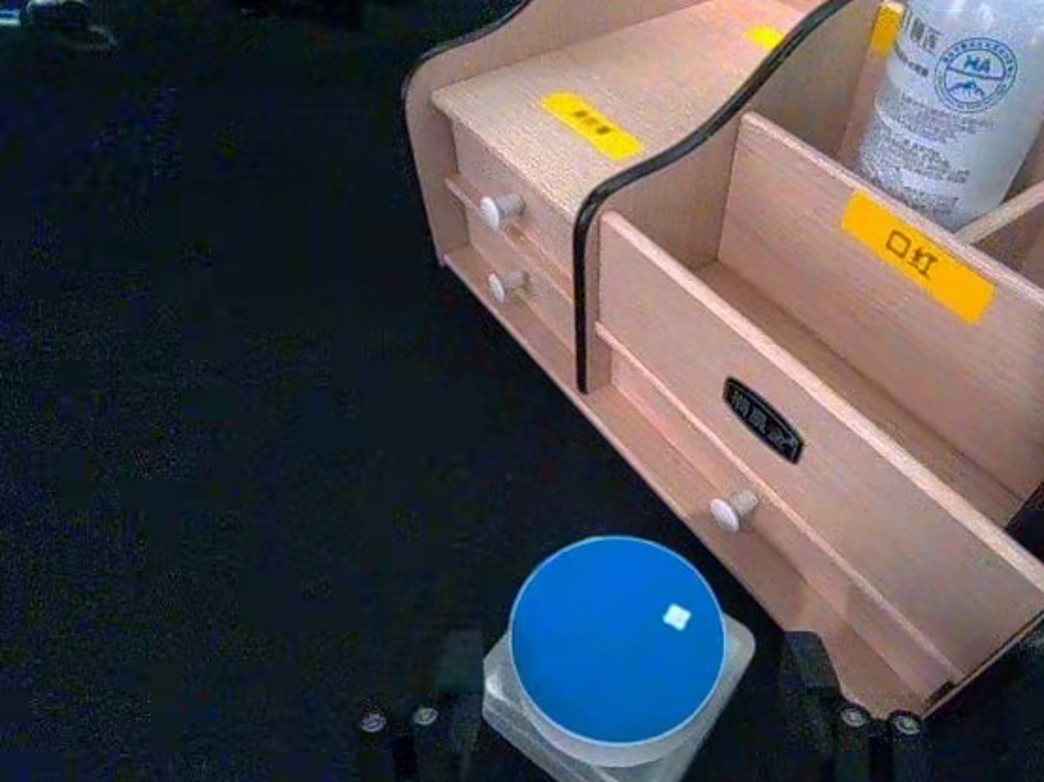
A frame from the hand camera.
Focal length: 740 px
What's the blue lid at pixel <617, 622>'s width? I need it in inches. 2.0 in.
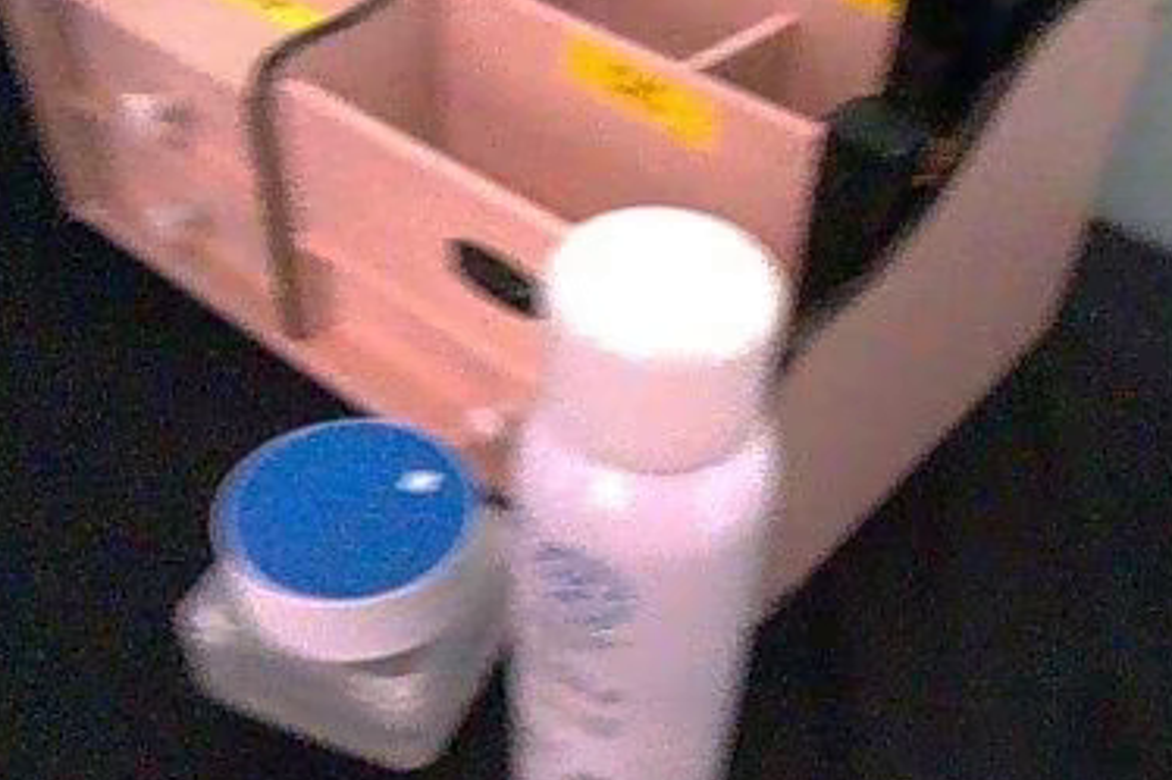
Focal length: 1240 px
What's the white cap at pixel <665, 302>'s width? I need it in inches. 1.3 in.
